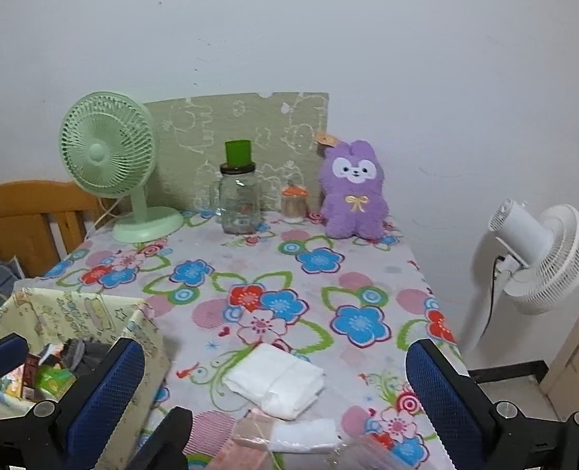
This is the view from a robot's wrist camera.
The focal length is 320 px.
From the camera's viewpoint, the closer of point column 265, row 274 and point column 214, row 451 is point column 214, row 451.
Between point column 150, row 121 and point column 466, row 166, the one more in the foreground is point column 150, row 121.
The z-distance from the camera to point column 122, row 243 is 24.5 in.
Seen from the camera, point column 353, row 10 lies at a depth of 22.4 in.
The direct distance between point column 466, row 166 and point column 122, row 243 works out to 32.8 in.
